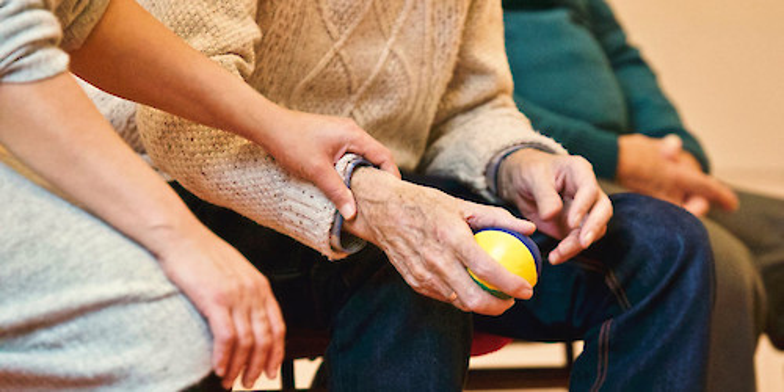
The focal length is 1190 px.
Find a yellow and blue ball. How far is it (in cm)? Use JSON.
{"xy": [510, 256], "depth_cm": 91.1}
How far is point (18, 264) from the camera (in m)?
0.77
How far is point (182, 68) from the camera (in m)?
0.91
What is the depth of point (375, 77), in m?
1.10
